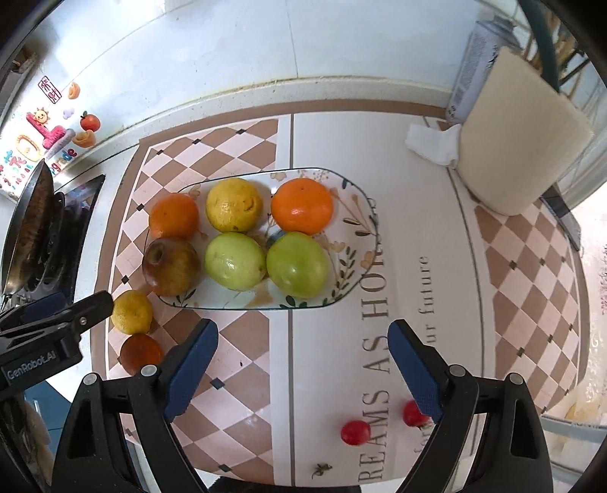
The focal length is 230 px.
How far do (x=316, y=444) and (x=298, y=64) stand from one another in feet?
1.692

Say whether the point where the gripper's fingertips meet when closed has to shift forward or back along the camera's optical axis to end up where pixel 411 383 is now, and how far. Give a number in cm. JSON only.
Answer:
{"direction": "back", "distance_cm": 4.9}

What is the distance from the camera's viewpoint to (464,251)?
0.787 ft

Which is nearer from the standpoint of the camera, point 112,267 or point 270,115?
point 112,267

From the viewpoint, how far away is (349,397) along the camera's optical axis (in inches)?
8.19

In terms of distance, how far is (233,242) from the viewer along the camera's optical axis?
20.8 cm

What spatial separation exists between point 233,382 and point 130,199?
34.5 cm

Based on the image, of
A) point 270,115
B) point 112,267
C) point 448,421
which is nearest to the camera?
point 448,421

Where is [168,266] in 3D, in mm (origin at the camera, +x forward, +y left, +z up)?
(203, 130, -9)

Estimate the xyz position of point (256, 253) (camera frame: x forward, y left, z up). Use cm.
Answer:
(21.2, 4.1, 0.3)

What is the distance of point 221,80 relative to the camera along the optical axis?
11.61 inches

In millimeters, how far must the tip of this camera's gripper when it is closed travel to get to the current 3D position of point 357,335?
121

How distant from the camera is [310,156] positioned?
0.990ft

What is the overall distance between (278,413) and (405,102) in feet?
1.664

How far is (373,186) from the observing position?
0.278m

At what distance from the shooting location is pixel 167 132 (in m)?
0.360

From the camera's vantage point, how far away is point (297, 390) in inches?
8.50

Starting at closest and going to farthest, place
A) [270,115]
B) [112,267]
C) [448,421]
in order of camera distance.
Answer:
1. [448,421]
2. [112,267]
3. [270,115]

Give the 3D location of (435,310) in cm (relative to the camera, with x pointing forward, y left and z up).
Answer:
(22.5, -14.7, -5.9)

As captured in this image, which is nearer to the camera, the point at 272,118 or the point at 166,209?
the point at 166,209

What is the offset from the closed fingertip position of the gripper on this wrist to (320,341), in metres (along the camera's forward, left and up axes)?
(0.100, -0.018, -0.050)

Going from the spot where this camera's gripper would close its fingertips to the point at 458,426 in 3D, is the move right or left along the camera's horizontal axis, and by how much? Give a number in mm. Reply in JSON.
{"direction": "right", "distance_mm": 45}

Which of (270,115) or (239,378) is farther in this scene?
(270,115)

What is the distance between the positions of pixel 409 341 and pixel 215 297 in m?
0.203

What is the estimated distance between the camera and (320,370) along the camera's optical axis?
0.220 metres

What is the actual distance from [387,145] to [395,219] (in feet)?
0.406

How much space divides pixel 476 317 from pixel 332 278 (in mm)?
184
